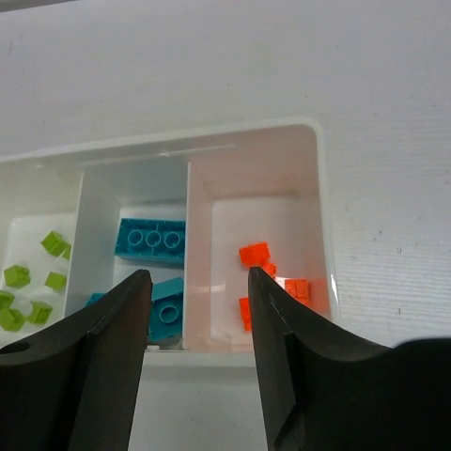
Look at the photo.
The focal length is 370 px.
[request] Which image direction, left or right, takes a centred tool away from the lime green brick near (42, 310)?
A. right
B. left
[reply] A.
[request] Suppose a toy car drives from the lime green brick near (42, 310) straight to the photo's right side. Does it have to cross the middle of the photo?
A. no
B. yes
[reply] B.
[request] From the camera's view, is it false that the lime green lego near (10, 318) is to the right of the gripper?
A. yes
B. no
[reply] A.
